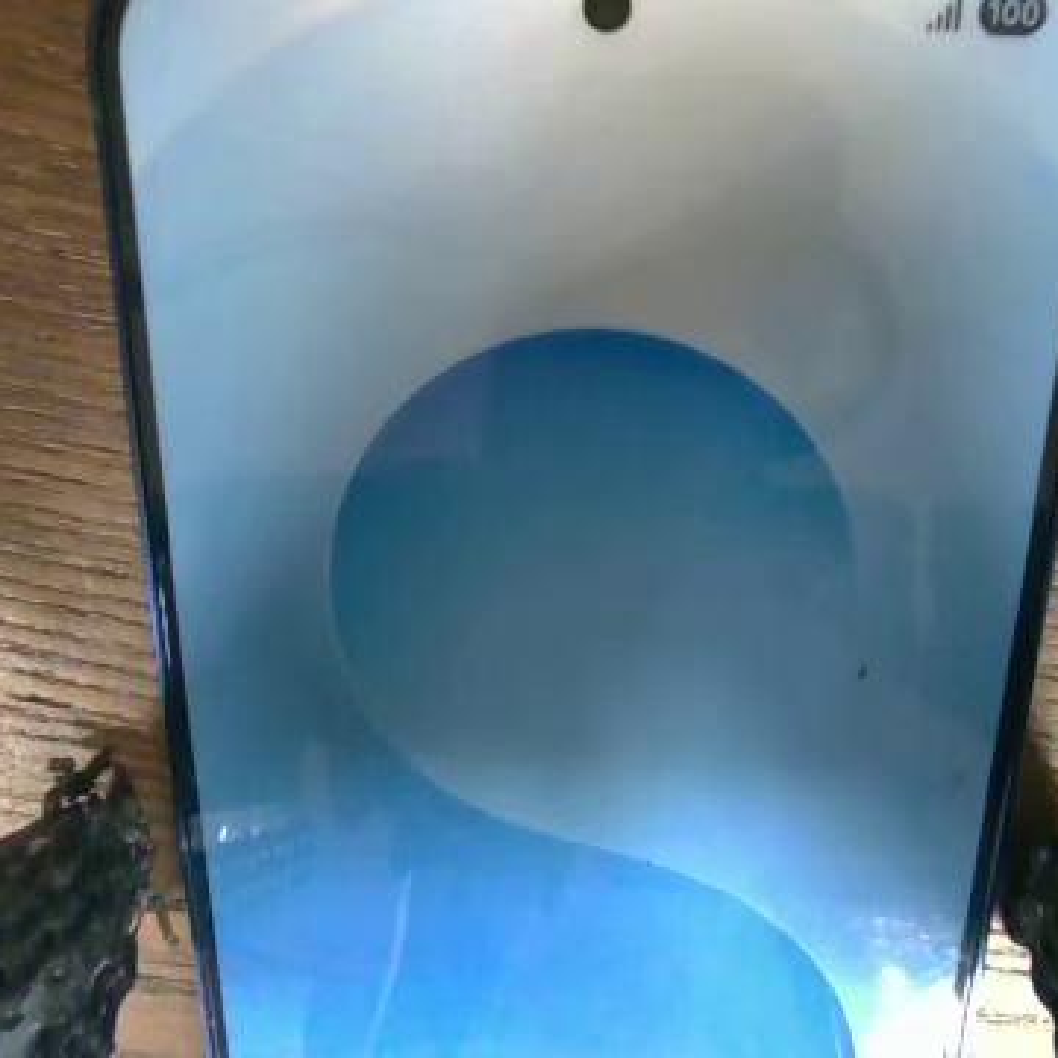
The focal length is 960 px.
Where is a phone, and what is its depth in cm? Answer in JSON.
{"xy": [609, 277], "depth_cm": 7.8}
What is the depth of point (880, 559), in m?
0.086
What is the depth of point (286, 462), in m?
0.084
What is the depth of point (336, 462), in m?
0.083
